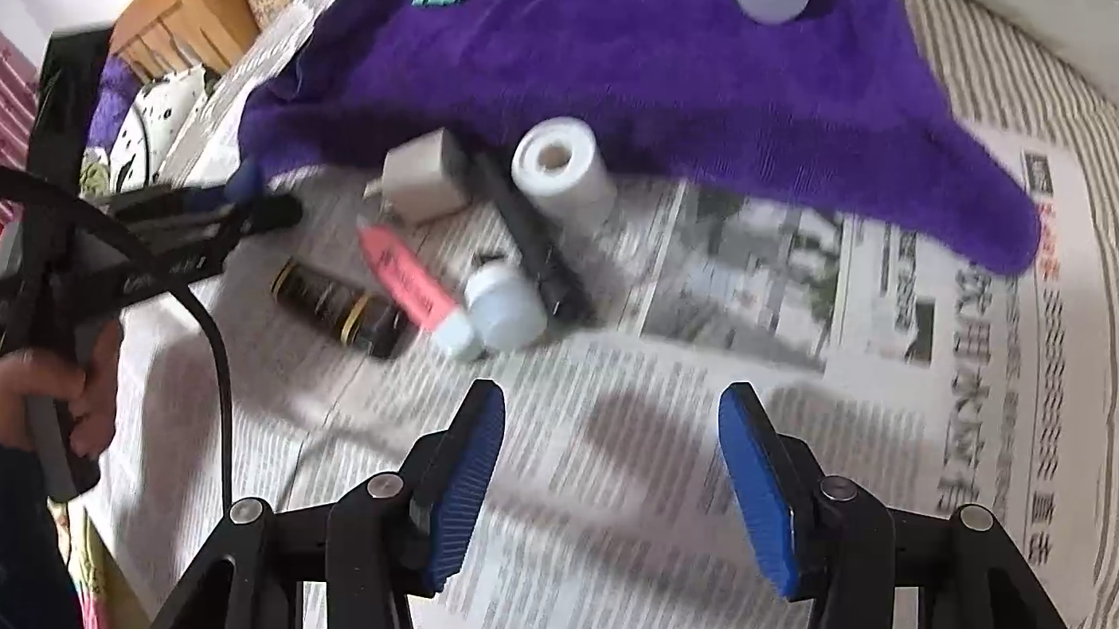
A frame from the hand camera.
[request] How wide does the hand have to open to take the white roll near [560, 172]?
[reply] Roughly 1.1in.
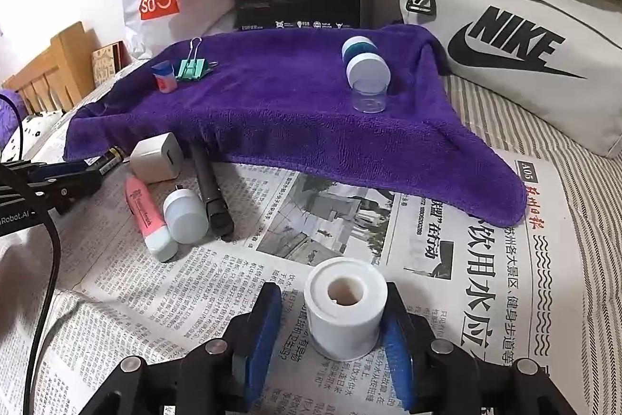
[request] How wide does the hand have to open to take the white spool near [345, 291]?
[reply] Roughly 1.0in.
